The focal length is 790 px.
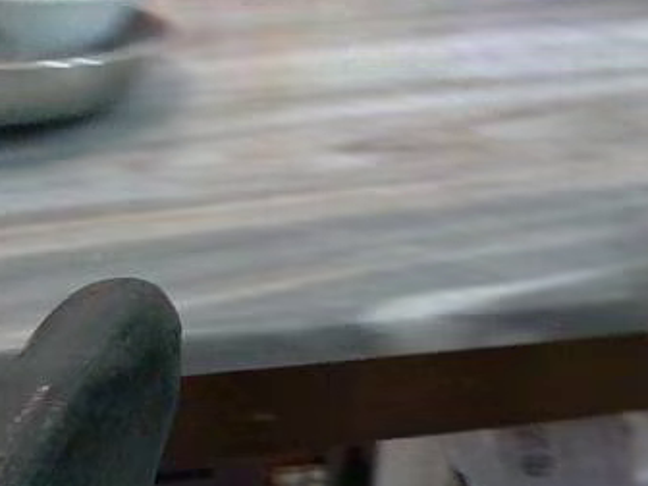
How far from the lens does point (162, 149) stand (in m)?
0.35

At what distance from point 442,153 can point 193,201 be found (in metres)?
0.11

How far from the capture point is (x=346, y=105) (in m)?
0.40

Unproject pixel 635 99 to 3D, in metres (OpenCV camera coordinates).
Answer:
(0.166, -0.077, 0.411)

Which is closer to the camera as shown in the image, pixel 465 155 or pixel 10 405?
pixel 10 405

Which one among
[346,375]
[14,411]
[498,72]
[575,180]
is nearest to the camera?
[14,411]

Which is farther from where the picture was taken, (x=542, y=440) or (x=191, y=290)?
(x=542, y=440)

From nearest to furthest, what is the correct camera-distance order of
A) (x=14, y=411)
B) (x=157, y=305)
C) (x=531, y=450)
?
(x=14, y=411)
(x=157, y=305)
(x=531, y=450)

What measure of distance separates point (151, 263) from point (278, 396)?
0.06 metres

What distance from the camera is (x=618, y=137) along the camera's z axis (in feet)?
1.21

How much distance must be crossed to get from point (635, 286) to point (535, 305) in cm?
3.8

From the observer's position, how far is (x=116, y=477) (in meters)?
0.08

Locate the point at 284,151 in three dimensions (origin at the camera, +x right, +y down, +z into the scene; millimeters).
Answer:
(-16, -40, 348)

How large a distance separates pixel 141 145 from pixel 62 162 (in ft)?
0.11

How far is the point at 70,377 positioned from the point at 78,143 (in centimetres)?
29.2

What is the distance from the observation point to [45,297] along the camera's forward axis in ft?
0.84

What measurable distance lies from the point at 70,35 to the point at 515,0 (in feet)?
1.16

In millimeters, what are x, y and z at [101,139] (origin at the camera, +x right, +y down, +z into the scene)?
(-96, -45, 353)

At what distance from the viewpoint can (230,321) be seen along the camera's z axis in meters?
0.24

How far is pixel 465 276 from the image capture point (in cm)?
26.6

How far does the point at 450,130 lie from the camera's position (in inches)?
14.68

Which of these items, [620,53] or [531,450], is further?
[531,450]

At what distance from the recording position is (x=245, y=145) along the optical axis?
1.159ft
